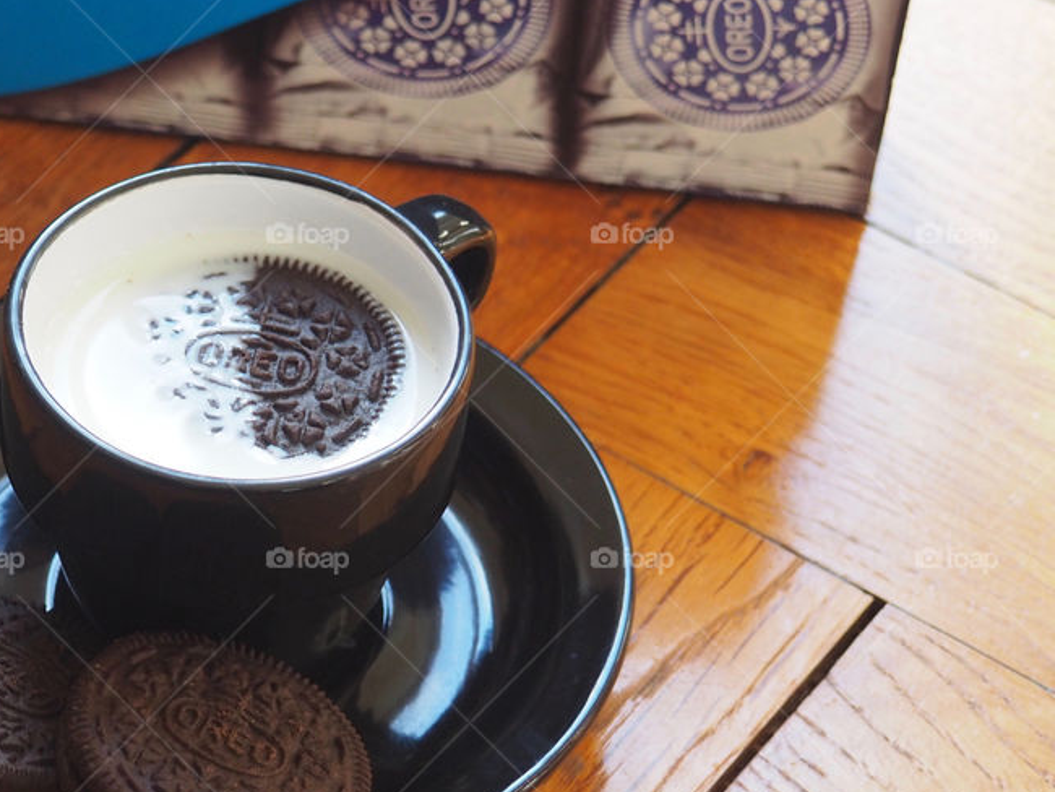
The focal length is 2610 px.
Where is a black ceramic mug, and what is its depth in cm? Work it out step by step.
Pixel: (239, 387)
Edges: (34, 518), (487, 226)
Apparent span = √((487 − 34)² + (518 − 226)²) = 539 px
True span ≈ 8.4 cm
Distance = focal length × true span / apparent span = 2610 × 8.4 / 539 = 40.7 cm
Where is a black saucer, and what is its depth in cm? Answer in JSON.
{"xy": [385, 661], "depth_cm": 41.7}
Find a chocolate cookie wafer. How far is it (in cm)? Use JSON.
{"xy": [210, 766], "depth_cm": 37.1}
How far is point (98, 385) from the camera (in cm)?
40.9
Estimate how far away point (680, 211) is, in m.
0.507
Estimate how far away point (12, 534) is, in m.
0.430
